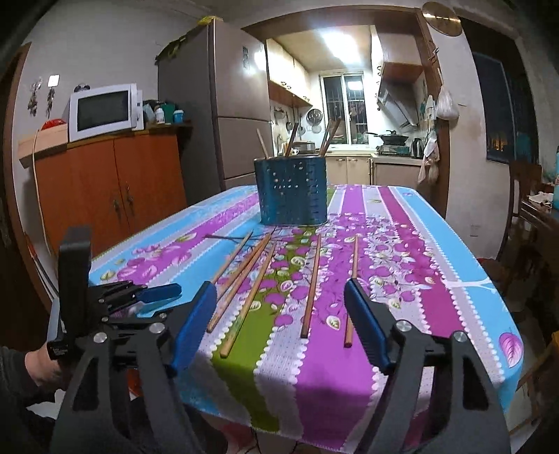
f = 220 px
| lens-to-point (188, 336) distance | 7.6 centimeters. |
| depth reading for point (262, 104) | 129.5 centimeters. |
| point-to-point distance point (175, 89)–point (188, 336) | 152.4 centimeters. |
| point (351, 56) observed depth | 223.2 centimeters. |
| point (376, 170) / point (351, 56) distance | 216.3 centimeters. |
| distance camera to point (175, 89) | 105.2 centimeters. |
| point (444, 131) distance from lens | 105.9 centimeters. |
